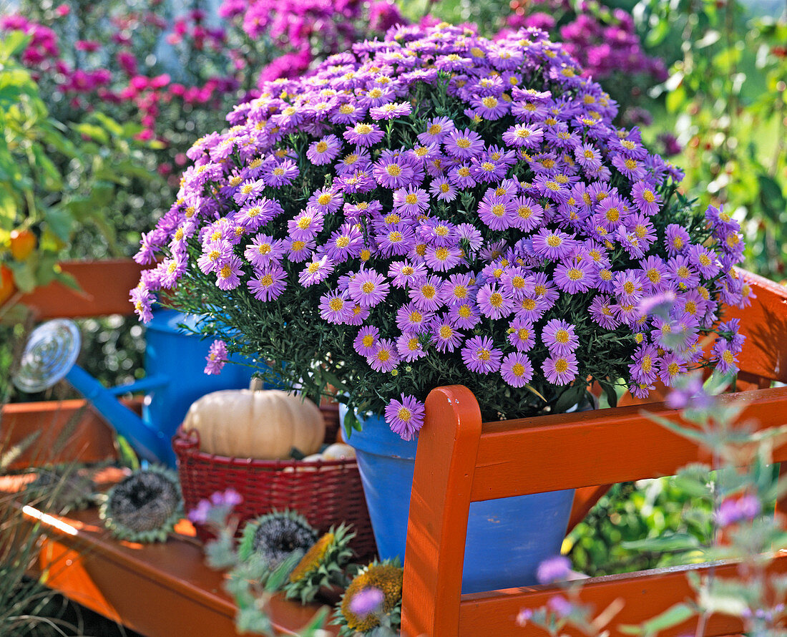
Tell me the width of the aster flower cluster in the real world.
Answer:
Approx. 0.51 m.
From the camera's point of view, is the red wicker basket or the aster flower cluster farther away?
Answer:
The red wicker basket.
Which of the blue flower pot and the blue watering can is at the front, depth-wise?
Answer:
The blue flower pot.
In three-dimensional space, how far apart are the blue watering can @ <158, 383> and the aster flower cluster @ <443, 231>?
Answer:
Approx. 0.59 m.
